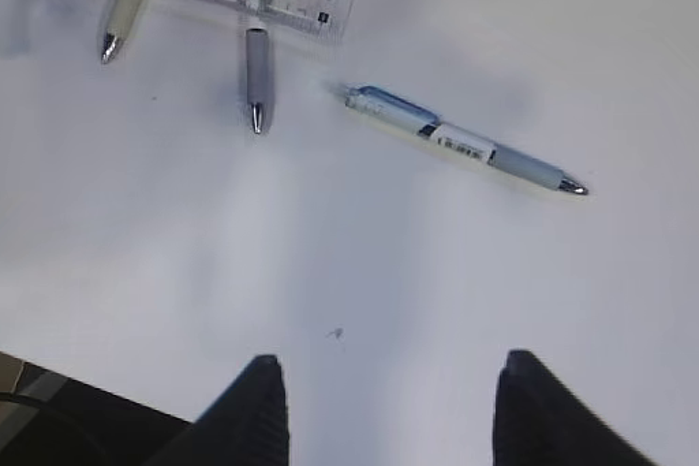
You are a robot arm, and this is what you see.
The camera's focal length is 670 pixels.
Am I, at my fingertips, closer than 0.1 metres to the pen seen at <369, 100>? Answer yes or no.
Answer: no
